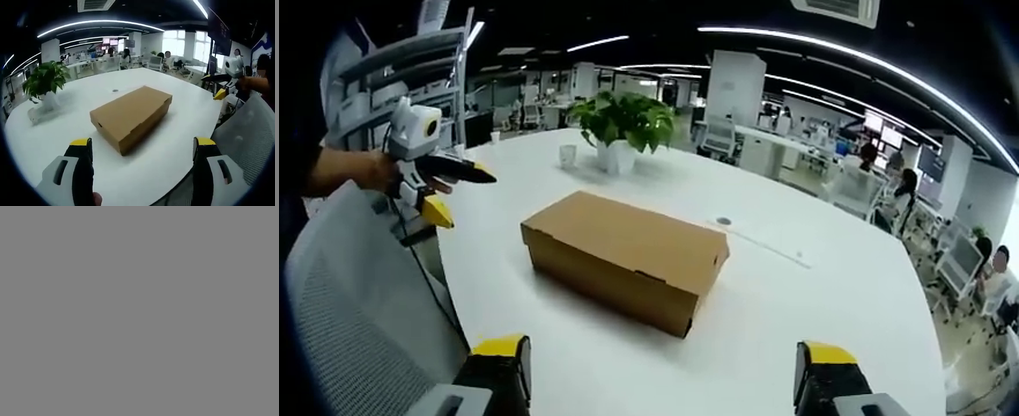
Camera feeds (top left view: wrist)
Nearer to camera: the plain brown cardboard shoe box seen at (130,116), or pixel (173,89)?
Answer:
plain brown cardboard shoe box seen at (130,116)
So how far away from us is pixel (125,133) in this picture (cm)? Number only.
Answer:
20.8
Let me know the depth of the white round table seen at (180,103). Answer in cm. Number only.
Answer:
50.0
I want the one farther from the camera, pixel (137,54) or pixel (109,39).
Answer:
pixel (137,54)
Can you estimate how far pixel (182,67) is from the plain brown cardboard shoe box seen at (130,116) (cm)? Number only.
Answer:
469.2
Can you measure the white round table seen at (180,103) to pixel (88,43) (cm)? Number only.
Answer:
716.5
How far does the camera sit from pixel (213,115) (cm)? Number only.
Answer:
39.6
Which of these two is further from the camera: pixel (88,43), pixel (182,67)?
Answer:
pixel (88,43)
